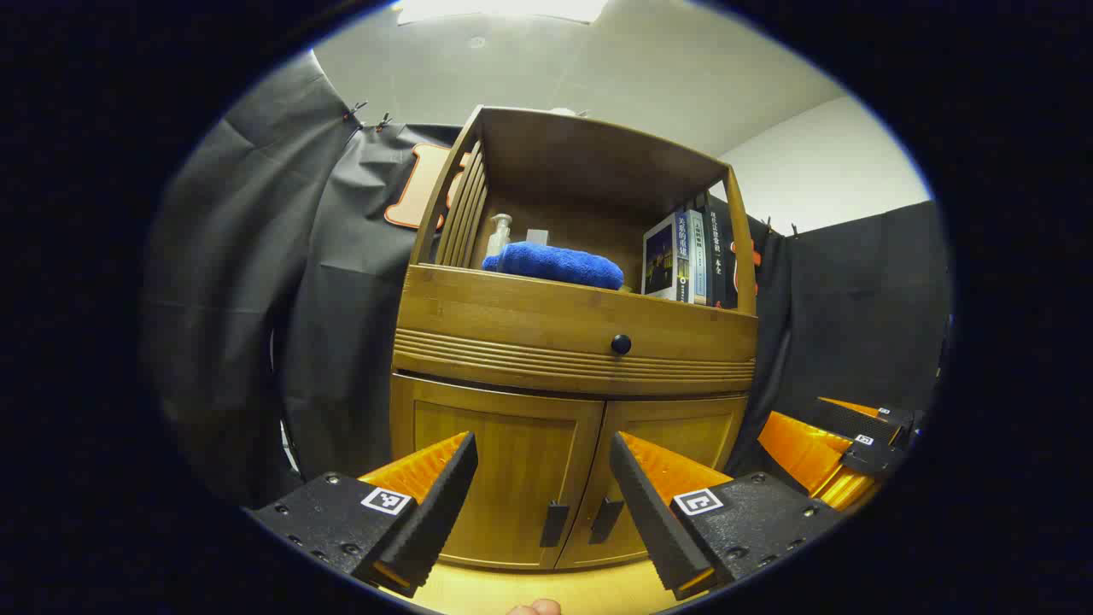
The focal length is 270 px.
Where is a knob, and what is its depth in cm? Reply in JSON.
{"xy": [620, 344], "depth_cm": 30.6}
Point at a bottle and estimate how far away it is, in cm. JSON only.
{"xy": [502, 231], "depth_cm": 57.9}
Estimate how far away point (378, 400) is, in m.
0.569
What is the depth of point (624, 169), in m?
0.556
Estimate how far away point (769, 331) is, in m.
0.770
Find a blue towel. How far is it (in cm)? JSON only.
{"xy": [525, 259], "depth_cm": 34.6}
